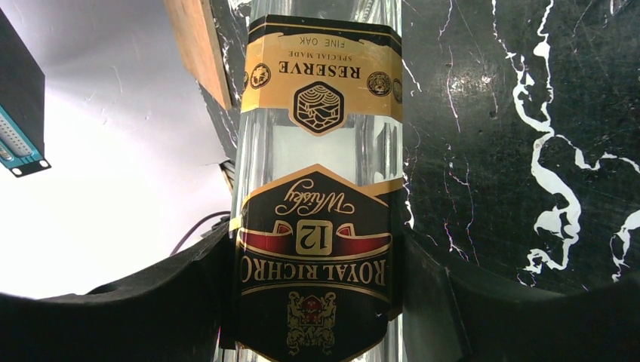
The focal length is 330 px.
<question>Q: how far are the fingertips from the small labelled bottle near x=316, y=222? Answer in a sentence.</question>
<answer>The small labelled bottle near x=316, y=222 sits 4.2 centimetres from the gripper's fingertips.</answer>
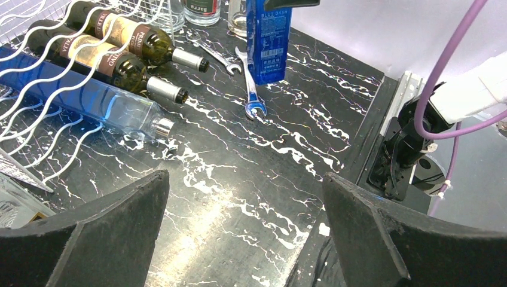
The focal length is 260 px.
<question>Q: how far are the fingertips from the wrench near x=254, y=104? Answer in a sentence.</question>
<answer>The wrench near x=254, y=104 sits 38.8 centimetres from the gripper's fingertips.</answer>
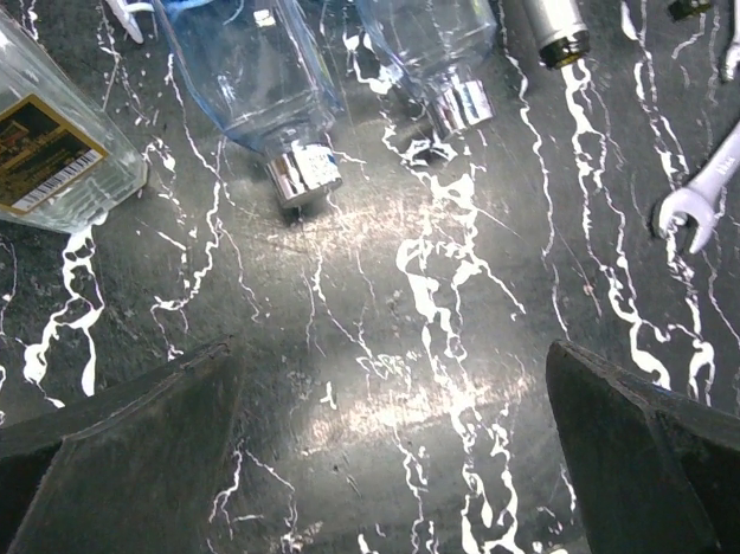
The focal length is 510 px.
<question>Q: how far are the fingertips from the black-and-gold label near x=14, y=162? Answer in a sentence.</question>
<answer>The black-and-gold label near x=14, y=162 sits 15.2 centimetres from the gripper's fingertips.</answer>
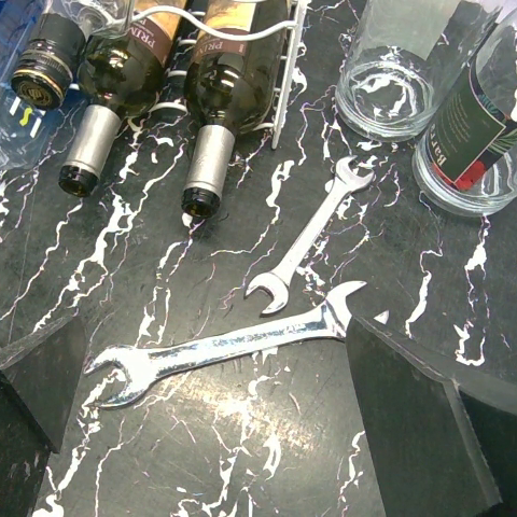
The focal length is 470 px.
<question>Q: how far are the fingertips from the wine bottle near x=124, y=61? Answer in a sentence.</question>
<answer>The wine bottle near x=124, y=61 sits 28.5 centimetres from the gripper's fingertips.</answer>
